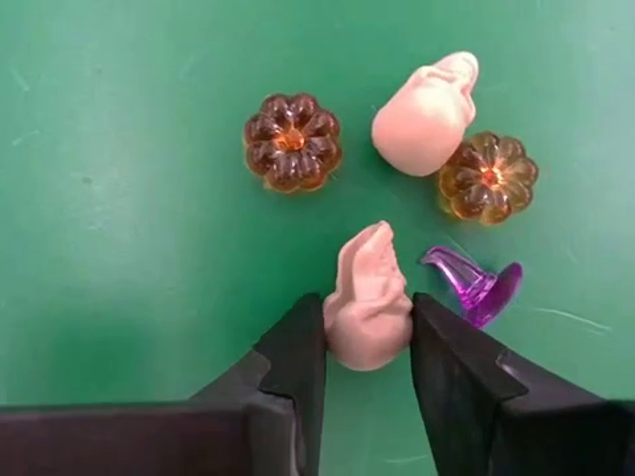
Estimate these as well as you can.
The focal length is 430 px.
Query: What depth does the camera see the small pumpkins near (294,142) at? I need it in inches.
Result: I'd say 3.7 in.
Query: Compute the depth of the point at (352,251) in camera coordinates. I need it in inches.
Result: Maybe 3.9 in.
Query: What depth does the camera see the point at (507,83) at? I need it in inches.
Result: 4.4 in, roughly.
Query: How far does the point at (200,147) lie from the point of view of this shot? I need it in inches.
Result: 3.8 in from the camera.
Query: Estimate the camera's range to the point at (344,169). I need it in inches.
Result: It's roughly 4.2 in from the lens.
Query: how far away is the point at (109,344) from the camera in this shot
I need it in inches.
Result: Estimated at 3.8 in.
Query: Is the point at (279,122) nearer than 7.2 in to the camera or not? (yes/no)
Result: Yes
